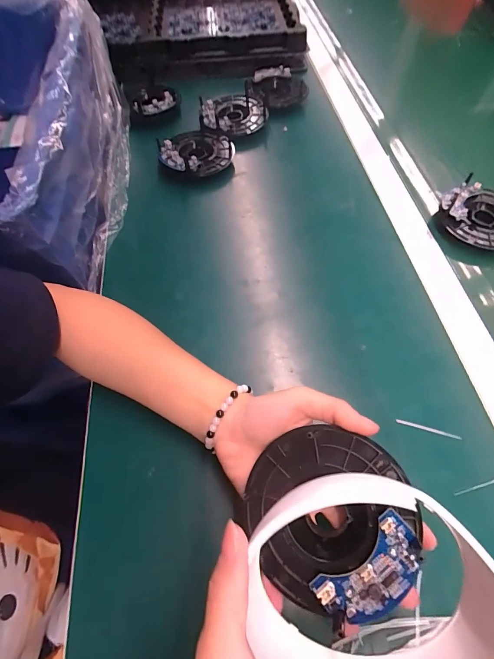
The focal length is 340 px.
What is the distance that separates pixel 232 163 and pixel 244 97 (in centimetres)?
16.0

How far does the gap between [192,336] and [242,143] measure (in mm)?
322

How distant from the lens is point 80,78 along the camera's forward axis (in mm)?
411

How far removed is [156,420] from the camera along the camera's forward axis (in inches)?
10.93

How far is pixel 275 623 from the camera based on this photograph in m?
0.179

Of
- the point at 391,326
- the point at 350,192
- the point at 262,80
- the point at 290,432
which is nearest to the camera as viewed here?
the point at 290,432

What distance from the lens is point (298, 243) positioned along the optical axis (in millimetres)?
398

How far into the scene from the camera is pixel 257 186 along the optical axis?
0.454 m

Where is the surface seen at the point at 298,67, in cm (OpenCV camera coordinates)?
(9.8, -49.4, 63.4)

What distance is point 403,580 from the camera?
7.06 inches

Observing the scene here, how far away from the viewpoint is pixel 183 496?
268mm

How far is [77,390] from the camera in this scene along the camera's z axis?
1.725ft

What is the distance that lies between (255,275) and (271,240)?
58 millimetres

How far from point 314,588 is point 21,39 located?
0.752m

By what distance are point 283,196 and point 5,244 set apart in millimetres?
315

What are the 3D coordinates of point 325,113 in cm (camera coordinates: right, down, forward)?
(12.4, -33.8, 52.7)

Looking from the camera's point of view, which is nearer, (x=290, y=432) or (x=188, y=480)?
(x=290, y=432)

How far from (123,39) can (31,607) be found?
82.2 cm

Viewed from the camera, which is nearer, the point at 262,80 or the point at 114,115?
the point at 114,115

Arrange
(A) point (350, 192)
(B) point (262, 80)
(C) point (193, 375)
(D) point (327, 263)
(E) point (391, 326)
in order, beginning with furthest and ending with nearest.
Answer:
(B) point (262, 80)
(A) point (350, 192)
(D) point (327, 263)
(E) point (391, 326)
(C) point (193, 375)

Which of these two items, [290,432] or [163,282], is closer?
[290,432]

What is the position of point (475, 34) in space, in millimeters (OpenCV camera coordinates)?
(581, -750, 855)

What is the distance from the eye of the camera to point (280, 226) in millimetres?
409
